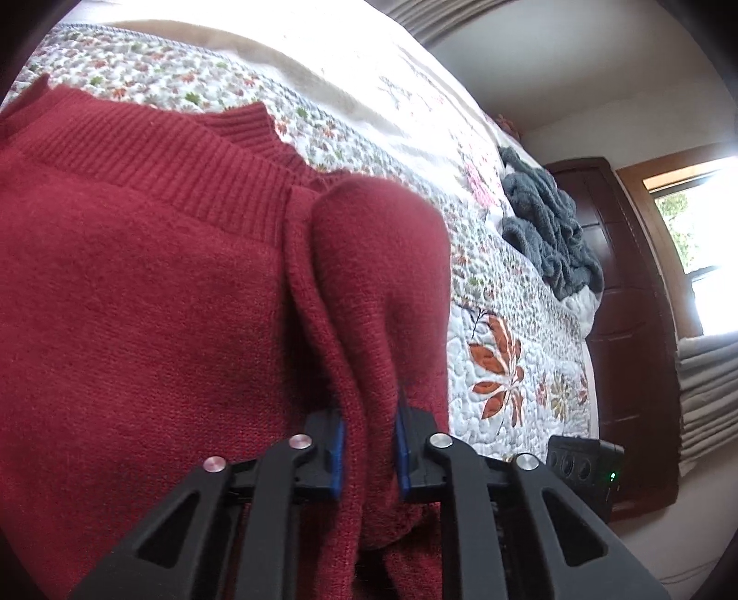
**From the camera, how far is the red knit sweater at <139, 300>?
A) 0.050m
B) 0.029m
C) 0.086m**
C

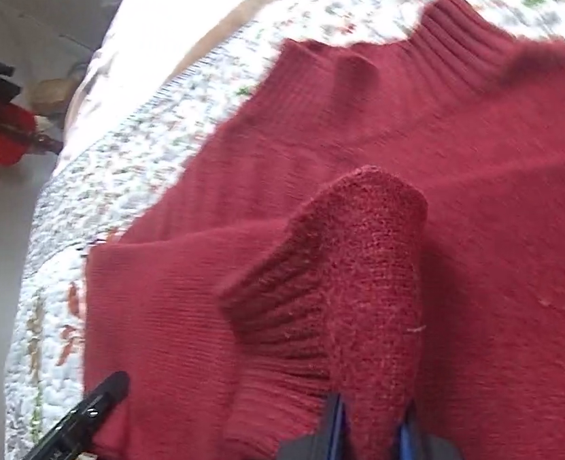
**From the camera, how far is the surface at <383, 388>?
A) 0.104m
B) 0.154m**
A

